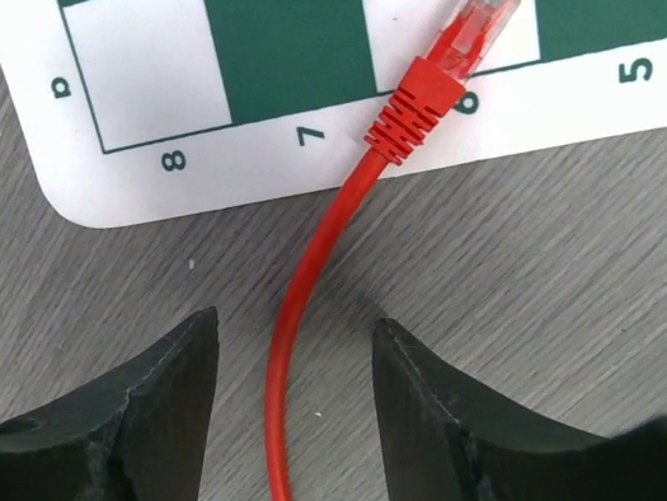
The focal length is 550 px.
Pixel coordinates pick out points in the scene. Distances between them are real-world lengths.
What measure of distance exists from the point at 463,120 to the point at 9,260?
134mm

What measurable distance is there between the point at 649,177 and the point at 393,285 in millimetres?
66

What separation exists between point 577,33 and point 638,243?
52 mm

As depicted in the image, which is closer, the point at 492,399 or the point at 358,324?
the point at 492,399

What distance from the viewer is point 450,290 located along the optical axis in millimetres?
147

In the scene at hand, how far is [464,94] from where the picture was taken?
0.133 metres

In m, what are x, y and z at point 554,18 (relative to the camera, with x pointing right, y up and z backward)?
(0.049, 0.052, -0.127)

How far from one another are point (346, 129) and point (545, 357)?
8.0cm

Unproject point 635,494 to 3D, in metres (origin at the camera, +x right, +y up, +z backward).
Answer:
(0.021, -0.017, -0.039)

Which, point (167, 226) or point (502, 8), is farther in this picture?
point (167, 226)

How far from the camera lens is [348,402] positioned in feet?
0.521

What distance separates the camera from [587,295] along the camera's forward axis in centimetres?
14.4

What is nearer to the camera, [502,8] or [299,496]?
[502,8]

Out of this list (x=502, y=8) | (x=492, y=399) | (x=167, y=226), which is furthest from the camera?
(x=167, y=226)

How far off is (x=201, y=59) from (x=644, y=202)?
4.48 inches

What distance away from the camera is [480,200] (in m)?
0.140

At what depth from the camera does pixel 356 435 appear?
0.162m

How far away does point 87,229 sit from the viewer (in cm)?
15.3

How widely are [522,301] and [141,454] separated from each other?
104mm

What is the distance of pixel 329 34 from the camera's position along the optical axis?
0.132 meters

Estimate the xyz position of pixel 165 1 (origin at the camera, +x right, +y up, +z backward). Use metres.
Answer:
(-0.041, 0.061, -0.134)

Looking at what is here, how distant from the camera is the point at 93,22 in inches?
5.39

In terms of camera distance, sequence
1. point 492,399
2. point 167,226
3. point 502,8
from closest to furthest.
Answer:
point 492,399
point 502,8
point 167,226
